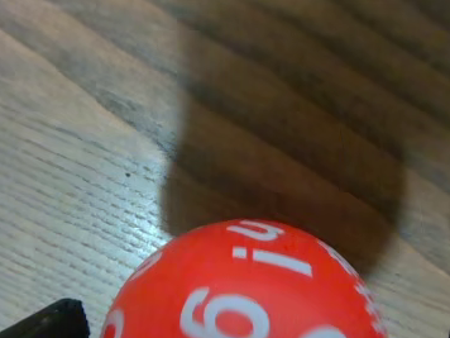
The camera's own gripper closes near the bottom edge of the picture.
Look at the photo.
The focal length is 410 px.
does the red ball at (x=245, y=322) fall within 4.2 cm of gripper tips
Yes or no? Yes.
